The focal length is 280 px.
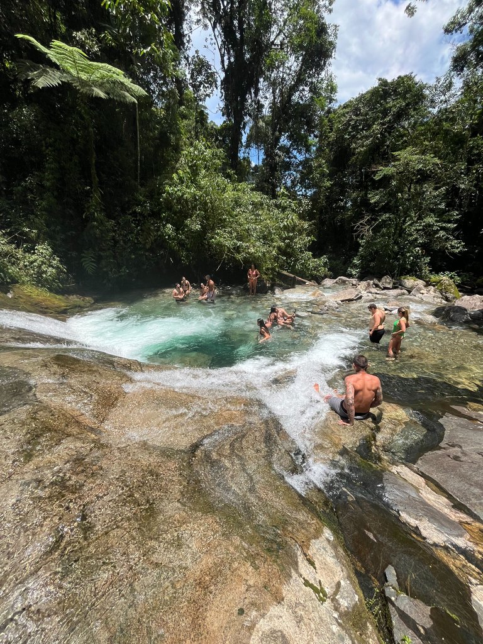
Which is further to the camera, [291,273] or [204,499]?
[291,273]

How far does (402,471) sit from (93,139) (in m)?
15.8

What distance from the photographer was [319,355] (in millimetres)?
7336

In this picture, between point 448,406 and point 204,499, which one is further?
point 448,406

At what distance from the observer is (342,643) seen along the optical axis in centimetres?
180

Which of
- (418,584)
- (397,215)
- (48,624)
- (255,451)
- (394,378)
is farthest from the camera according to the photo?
(397,215)

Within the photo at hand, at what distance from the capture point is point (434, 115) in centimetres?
1595

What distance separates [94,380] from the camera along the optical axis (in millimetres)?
4301

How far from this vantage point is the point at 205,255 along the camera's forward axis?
14.7m

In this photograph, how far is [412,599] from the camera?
2.07 metres

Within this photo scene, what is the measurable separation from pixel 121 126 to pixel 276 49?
14.1 m

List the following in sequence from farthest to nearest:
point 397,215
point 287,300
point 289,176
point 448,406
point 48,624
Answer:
1. point 289,176
2. point 397,215
3. point 287,300
4. point 448,406
5. point 48,624

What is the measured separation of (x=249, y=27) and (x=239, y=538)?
1092 inches

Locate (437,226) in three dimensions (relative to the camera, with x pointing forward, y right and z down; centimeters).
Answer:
(1551, 1073, -522)

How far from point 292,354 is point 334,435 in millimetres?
3370

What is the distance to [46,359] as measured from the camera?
14.6 feet

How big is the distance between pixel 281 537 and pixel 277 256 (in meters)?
14.2

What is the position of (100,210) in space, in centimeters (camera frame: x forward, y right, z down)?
(1252, -625, -491)

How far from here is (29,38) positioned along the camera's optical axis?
8.50m

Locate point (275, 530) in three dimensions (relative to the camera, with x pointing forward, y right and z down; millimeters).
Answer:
(2479, 300, 1826)

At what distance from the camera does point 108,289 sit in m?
13.7

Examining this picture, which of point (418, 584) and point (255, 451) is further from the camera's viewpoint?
point (255, 451)

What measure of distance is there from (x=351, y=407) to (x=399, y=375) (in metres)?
2.62
